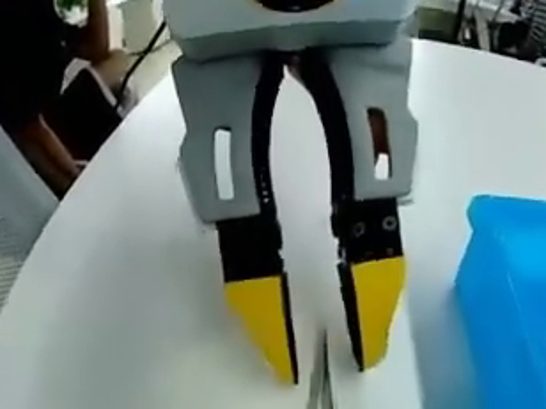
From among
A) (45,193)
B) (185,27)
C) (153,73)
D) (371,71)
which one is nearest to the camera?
(185,27)

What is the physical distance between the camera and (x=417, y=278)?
183 millimetres

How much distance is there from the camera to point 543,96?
1.458 ft

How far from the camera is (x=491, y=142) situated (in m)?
0.30

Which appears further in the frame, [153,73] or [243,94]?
[153,73]

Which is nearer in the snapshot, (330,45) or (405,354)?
(330,45)

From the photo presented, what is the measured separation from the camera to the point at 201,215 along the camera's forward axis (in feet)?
0.44

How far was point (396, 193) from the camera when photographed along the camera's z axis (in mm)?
130

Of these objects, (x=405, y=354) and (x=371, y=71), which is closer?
(x=371, y=71)

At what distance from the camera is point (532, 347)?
9.6 centimetres

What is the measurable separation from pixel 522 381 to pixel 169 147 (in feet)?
0.99

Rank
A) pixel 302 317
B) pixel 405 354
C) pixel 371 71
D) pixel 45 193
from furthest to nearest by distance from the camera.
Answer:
pixel 45 193 → pixel 302 317 → pixel 405 354 → pixel 371 71

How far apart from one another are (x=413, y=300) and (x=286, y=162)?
147mm

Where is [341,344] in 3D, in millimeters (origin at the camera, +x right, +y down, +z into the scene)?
(30, 62, 157)

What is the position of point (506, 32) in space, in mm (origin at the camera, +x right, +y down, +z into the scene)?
(1317, -1165, 1823)

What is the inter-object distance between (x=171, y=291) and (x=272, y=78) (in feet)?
0.39

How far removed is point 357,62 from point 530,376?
0.411ft

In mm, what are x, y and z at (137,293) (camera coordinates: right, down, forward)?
(-75, 44, 192)

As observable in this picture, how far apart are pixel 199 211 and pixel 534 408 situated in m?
0.14

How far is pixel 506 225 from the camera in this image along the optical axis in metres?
0.15

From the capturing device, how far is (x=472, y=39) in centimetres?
191.3

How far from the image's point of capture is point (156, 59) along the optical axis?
352.9 cm

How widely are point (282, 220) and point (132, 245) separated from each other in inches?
3.75
